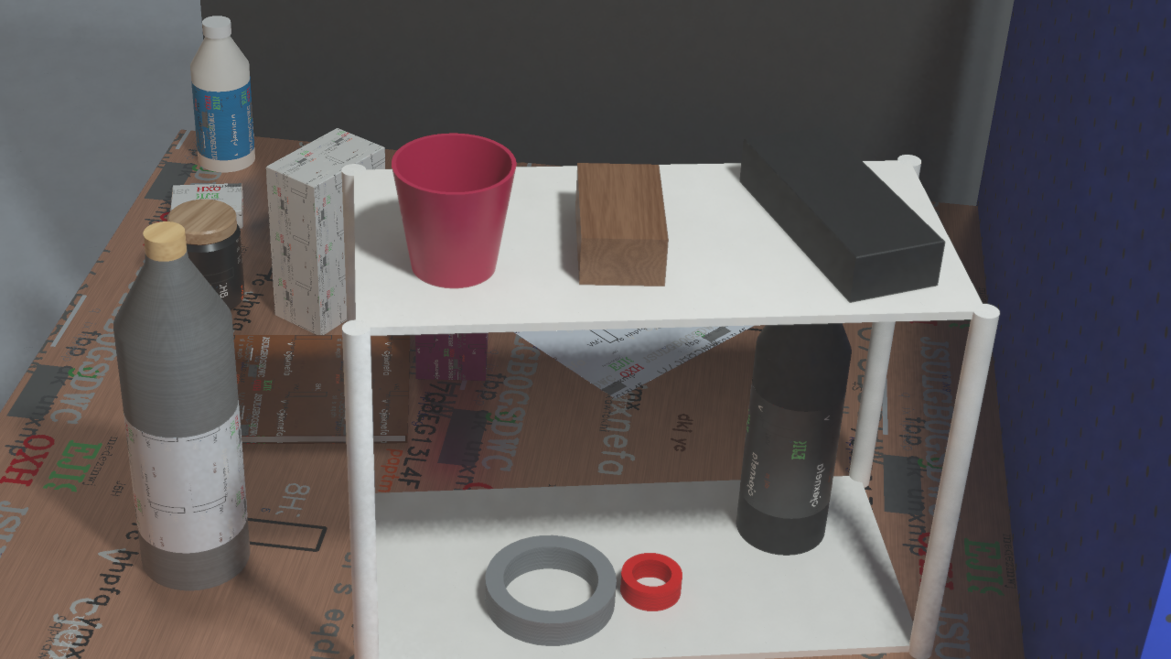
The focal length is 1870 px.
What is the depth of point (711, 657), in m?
1.466
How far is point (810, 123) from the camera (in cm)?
219.8
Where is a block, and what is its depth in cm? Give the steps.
Location: (620, 225)
Edges: (576, 224), (666, 224)
Size in pixels = 666 − 576 = 90 px
True size ≈ 6.3 cm
Distance = focal length × true size ÷ size in pixels = 1870 × 6.3 ÷ 90 = 130.9 cm
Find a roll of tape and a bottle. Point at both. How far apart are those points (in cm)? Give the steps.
Roll of tape: at (649, 593), depth ≈ 149.2 cm
Bottle: at (792, 436), depth ≈ 149.5 cm
Difference across the image ≈ 17.0 cm
Depth difference = 149.5 − 149.2 = 0.3 cm
Straight-line distance = √(difference across the image² + depth difference²) = √(17.0² + 0.3²) = 17.0 cm
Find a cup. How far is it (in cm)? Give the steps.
Location: (454, 221)
Edges: (454, 134), (454, 287)
Size in pixels = 287 − 134 = 153 px
True size ≈ 10.9 cm
Distance = focal length × true size ÷ size in pixels = 1870 × 10.9 ÷ 153 = 133.2 cm
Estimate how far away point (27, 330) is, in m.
3.208
